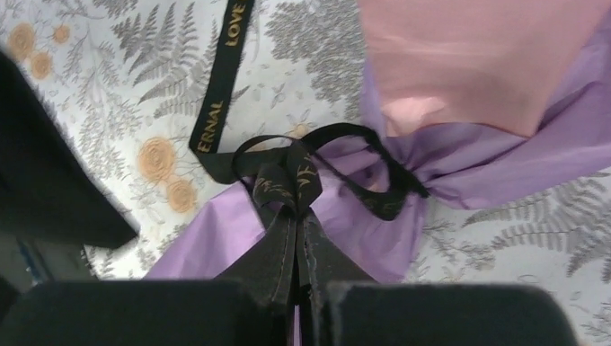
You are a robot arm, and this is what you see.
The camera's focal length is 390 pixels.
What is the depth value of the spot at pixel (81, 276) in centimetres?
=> 35.9 centimetres
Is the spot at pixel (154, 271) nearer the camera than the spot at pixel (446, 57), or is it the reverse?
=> The spot at pixel (446, 57)
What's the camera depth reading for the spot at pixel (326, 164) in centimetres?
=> 23.3 centimetres
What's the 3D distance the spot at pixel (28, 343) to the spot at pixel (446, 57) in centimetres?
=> 17.1 centimetres
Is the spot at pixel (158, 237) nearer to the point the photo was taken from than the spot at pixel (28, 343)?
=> No
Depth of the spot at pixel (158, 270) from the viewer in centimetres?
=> 24.9 centimetres
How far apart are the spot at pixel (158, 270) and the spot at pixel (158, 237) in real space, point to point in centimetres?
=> 9.2 centimetres
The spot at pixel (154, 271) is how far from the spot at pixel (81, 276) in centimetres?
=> 15.8 centimetres
